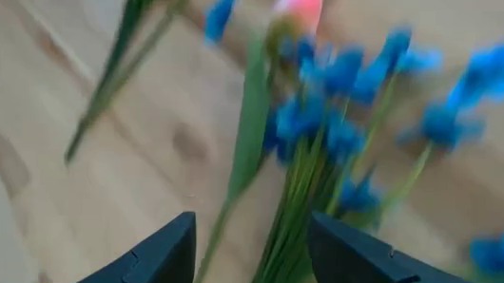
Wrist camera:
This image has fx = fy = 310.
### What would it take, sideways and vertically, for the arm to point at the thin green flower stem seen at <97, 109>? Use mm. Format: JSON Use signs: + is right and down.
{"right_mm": -117, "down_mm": -15}

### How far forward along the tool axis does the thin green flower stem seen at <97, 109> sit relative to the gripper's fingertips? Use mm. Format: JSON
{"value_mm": 159}

